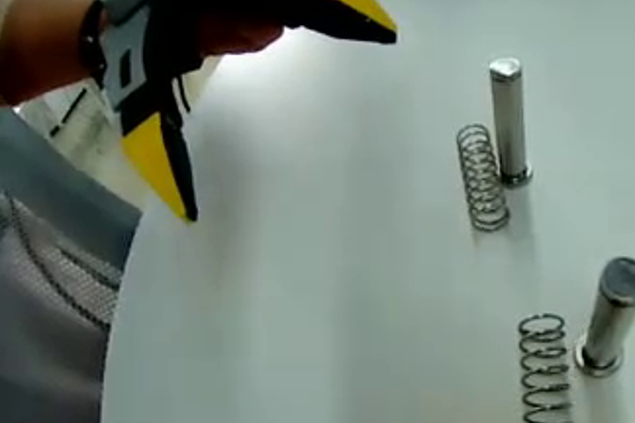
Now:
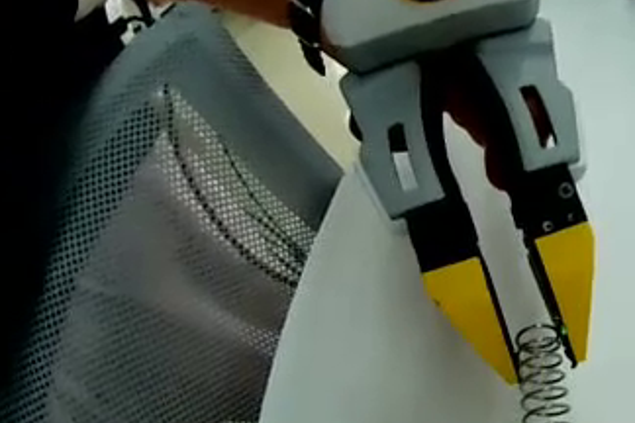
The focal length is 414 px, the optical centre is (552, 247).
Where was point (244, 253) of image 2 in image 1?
[100, 321]
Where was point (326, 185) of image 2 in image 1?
[133, 233]
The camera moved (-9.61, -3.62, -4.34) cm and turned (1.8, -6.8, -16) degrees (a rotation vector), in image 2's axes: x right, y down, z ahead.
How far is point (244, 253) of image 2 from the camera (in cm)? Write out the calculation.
Same point in image 1: (100, 321)
Lens distortion: too large to triangulate
Depth by eye ≈ 24.2 cm
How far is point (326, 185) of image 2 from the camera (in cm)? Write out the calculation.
Same point in image 1: (133, 233)
Lens distortion: too large to triangulate
Depth by eye ≈ 24.2 cm
